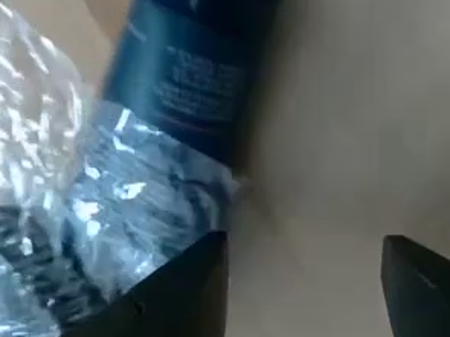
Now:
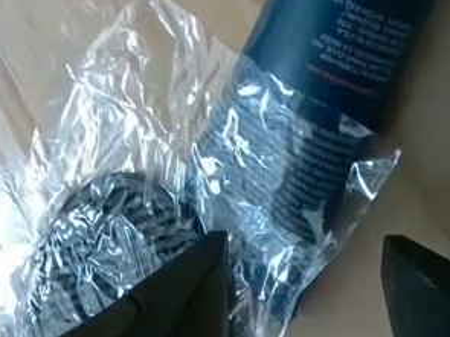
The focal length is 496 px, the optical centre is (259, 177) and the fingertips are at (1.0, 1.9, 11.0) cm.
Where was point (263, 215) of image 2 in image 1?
[144, 255]
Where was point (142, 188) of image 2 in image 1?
[17, 224]
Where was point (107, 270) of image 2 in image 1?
out of view
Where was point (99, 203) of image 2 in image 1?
out of view
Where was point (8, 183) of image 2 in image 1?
out of view
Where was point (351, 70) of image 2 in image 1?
[191, 112]
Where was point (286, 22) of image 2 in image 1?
[133, 70]
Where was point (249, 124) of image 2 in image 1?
[120, 163]
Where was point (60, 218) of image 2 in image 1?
out of view
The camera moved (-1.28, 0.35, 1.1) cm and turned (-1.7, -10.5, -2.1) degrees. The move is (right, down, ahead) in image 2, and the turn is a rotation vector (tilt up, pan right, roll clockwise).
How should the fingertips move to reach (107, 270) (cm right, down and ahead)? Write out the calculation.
In image 1: out of view, so can't triangulate
Depth ≈ 13.8 cm
Right of the camera = (x - centre x) × depth / focal length = (107 - 259) × 13.8 / 496 = -4.2 cm
Down from the camera = (y - centre y) × depth / focal length = (270 - 177) × 13.8 / 496 = 2.6 cm
From the fingertips = (right, down, depth) - fingertips = (-4.2, 2.6, 13.8) - (1.0, 1.9, 11.0) = (-5.2, 0.7, 2.8) cm
Between the fingers? no
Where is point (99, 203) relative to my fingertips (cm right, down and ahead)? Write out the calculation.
In image 1: out of view, so can't triangulate
Depth ≈ 14.0 cm
Right of the camera = (x - centre x) × depth / focal length = (99 - 259) × 14.0 / 496 = -4.5 cm
Down from the camera = (y - centre y) × depth / focal length = (203 - 177) × 14.0 / 496 = 0.7 cm
From the fingertips = (right, down, depth) - fingertips = (-4.5, 0.7, 14.0) - (1.0, 1.9, 11.0) = (-5.5, -1.2, 3.0) cm
Between the fingers? no
